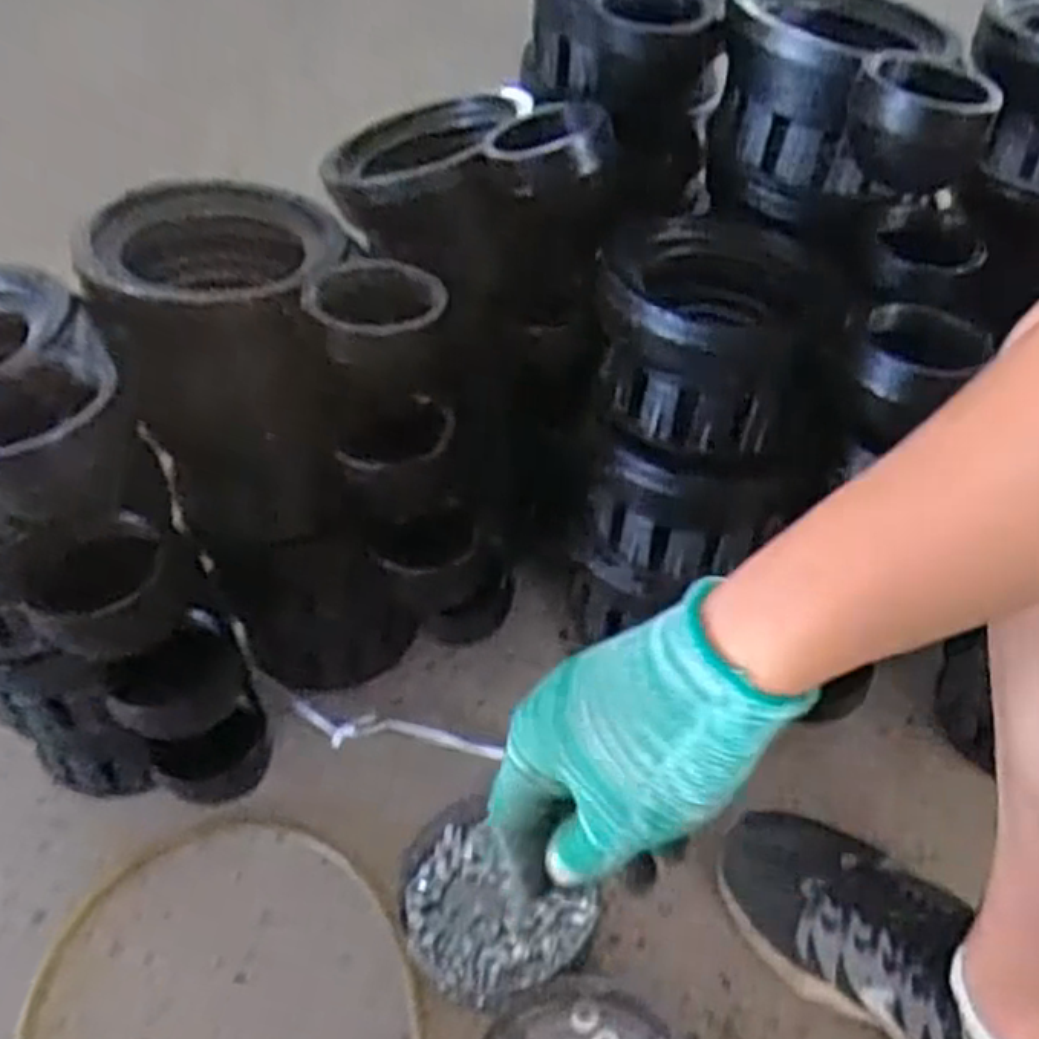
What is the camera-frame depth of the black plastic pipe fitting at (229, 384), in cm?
65.0
